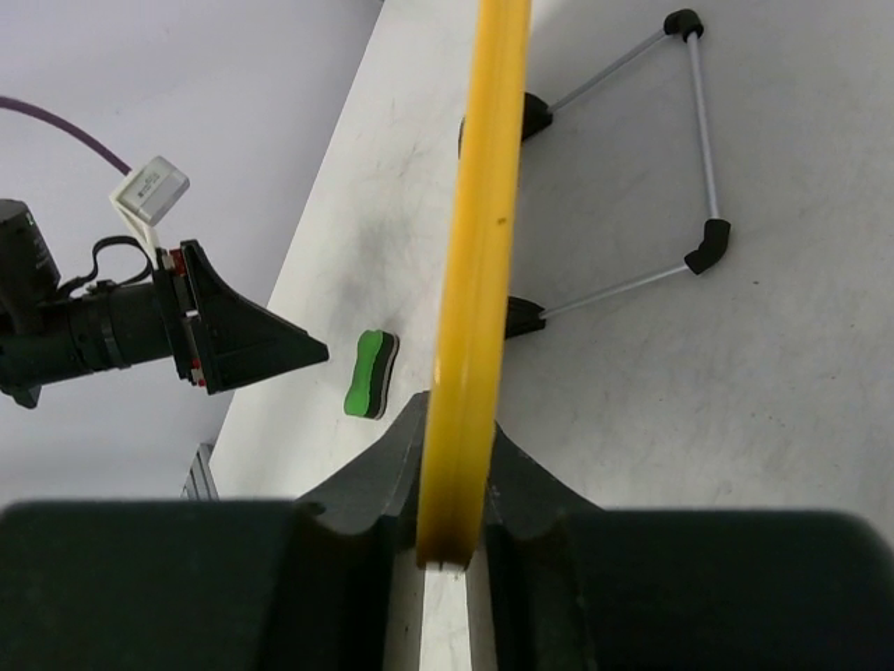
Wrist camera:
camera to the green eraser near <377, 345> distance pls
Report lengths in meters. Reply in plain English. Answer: Relative to the camera, the green eraser near <377, 345> sits at a depth of 0.437 meters.
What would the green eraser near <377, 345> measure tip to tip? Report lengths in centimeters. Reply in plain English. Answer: The actual length of the green eraser near <377, 345> is close to 6.8 centimeters.
